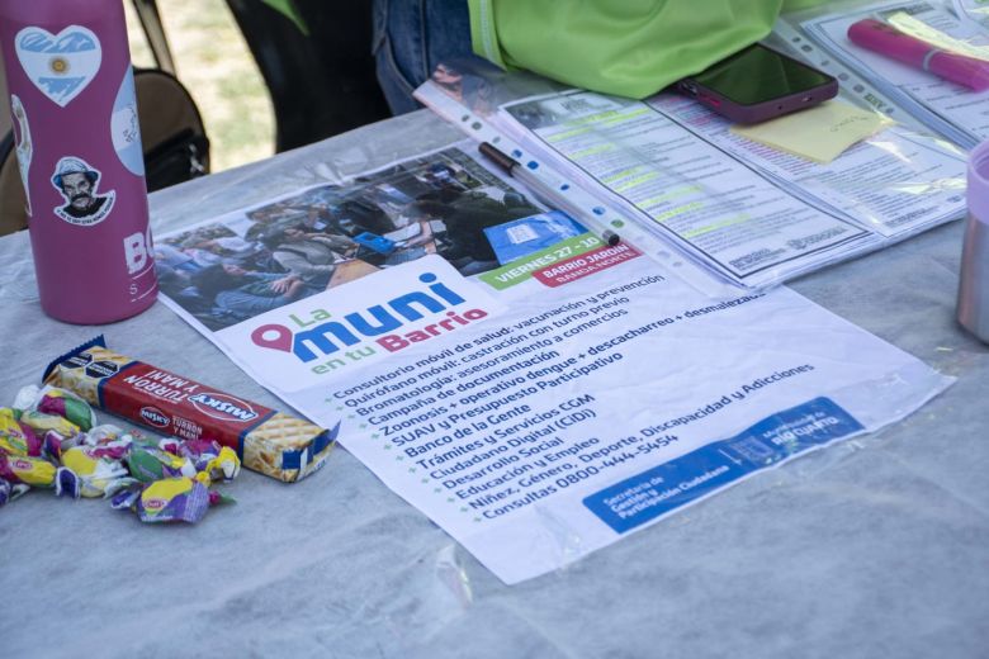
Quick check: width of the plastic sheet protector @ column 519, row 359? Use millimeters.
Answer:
183 mm
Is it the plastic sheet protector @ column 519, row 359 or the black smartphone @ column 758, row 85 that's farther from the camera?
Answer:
the black smartphone
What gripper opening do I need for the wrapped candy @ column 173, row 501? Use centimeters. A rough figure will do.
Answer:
2 cm
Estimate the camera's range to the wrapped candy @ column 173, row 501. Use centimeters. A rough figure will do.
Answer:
87 cm
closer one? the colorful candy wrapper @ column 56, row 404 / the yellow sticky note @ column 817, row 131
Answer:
the colorful candy wrapper
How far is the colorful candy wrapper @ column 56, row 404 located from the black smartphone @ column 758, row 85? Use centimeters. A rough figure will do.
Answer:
50 cm
